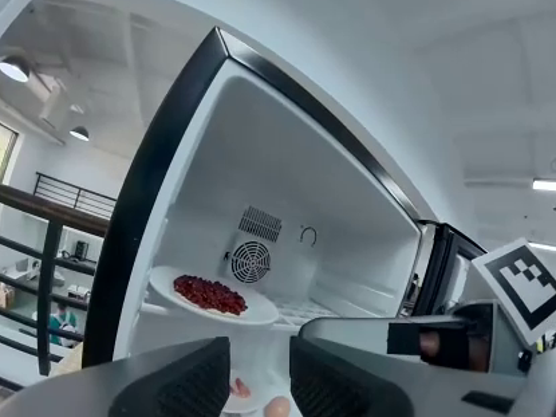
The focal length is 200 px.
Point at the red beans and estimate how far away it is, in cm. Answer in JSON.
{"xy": [209, 292], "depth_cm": 22.0}
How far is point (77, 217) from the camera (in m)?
0.678
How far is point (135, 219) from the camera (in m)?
0.109
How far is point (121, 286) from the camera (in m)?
0.109
